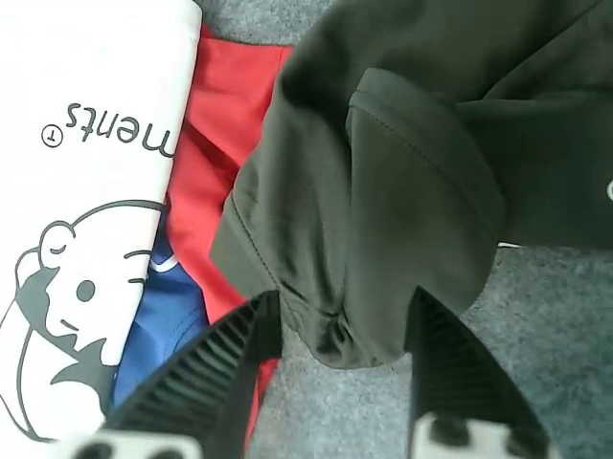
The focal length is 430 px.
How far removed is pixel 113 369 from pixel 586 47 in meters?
0.26

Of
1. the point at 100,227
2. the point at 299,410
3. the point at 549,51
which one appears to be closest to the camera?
the point at 549,51

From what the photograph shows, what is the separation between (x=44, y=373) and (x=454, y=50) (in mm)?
245

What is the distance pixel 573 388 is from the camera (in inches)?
7.93

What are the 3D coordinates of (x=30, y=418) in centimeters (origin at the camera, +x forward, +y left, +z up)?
(21.1, 13.4, -9.2)

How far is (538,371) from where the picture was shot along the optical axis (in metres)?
0.20

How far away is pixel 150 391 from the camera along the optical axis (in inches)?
3.51

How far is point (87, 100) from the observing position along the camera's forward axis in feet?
0.71

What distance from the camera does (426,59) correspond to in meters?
0.20

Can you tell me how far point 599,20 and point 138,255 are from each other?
0.747 feet

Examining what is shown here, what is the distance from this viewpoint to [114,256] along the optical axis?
206 mm

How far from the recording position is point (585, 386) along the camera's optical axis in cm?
20.0

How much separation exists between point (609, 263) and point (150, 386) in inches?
7.97

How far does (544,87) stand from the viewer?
0.19 m

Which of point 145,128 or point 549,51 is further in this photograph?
point 145,128

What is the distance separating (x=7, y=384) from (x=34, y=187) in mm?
97

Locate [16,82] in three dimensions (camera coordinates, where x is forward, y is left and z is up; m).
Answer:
(0.224, 0.149, 0.076)

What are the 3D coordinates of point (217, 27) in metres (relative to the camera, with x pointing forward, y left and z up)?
(0.237, 0.048, 0.111)

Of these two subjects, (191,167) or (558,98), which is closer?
(558,98)

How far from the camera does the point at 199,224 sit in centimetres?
21.1

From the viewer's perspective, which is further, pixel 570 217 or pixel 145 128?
pixel 145 128

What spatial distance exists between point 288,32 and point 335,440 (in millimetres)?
218

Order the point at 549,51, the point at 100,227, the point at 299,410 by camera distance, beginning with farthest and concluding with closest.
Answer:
1. the point at 299,410
2. the point at 100,227
3. the point at 549,51
